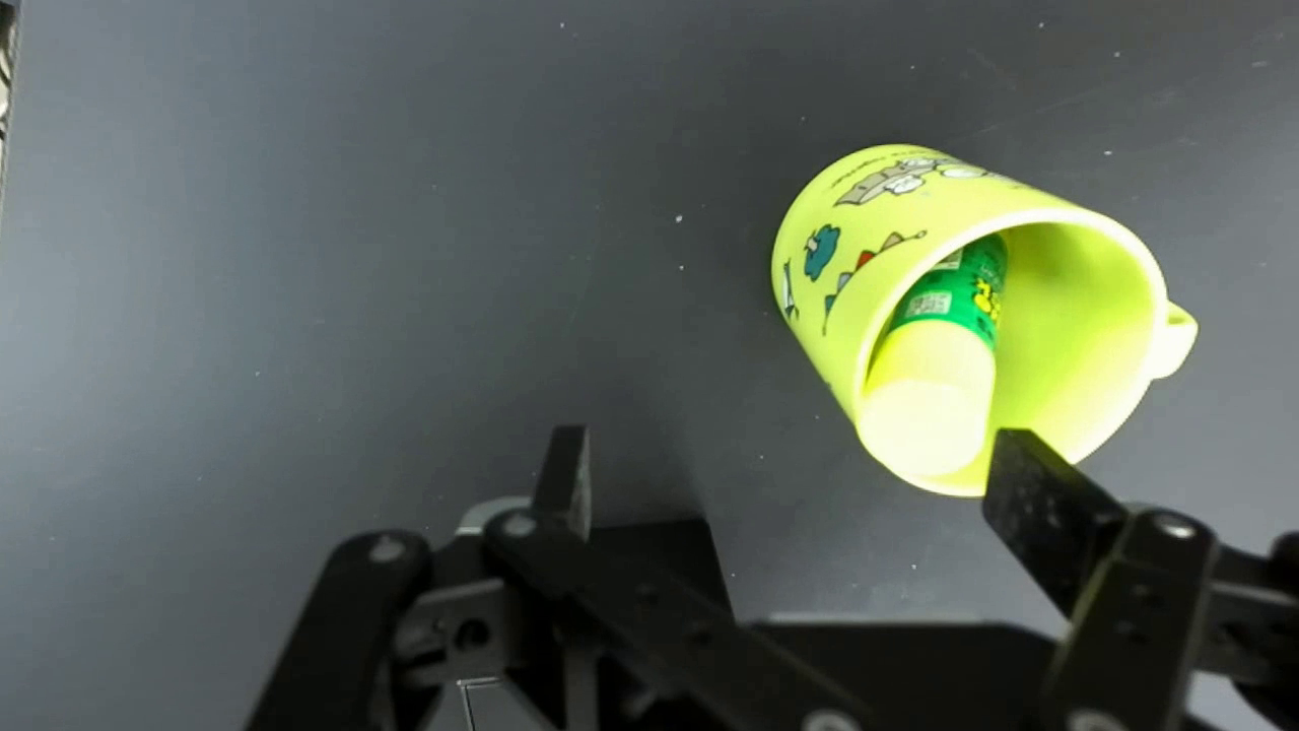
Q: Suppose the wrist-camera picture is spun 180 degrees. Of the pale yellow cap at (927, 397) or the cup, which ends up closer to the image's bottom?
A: the cup
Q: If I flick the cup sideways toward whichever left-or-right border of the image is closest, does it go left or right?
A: right
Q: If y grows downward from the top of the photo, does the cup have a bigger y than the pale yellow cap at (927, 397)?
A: no
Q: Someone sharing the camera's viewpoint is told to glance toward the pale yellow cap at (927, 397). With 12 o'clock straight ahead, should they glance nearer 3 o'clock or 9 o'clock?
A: 3 o'clock
